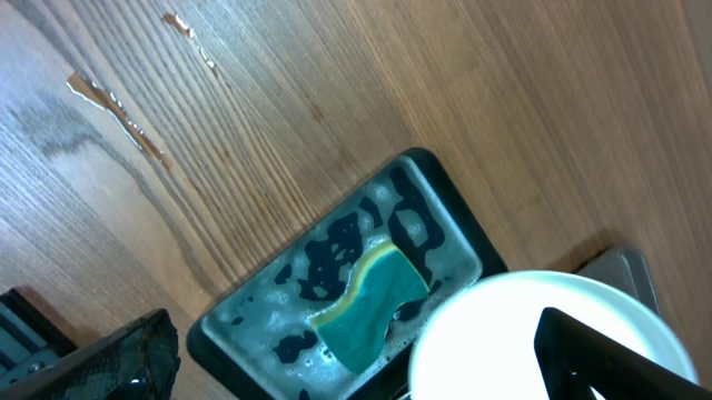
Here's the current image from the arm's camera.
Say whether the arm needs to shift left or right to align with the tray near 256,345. Hmm, left.
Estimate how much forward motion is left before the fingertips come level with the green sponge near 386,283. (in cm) Roughly 22.3 centimetres.
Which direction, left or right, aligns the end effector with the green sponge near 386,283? Right, that's it.
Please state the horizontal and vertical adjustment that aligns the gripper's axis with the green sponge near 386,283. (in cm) Move 3.0 centimetres right and 16.6 centimetres down.
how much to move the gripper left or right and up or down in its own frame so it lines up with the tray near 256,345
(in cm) Move the gripper 9.6 centimetres left and 20.4 centimetres down.
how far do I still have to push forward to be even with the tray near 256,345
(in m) 0.178 metres more.
